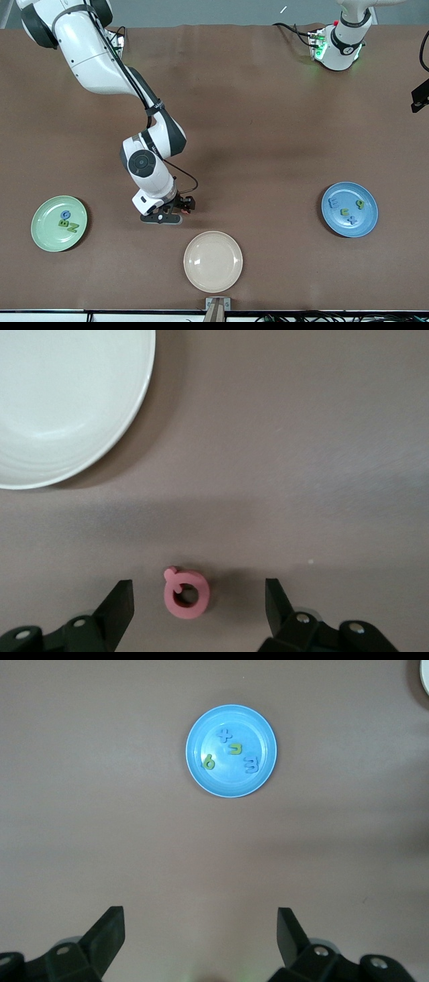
whats the distance gripper tips -> the pink letter at pixel (186,592)
Tell me briefly.
Looks like 0.031m.
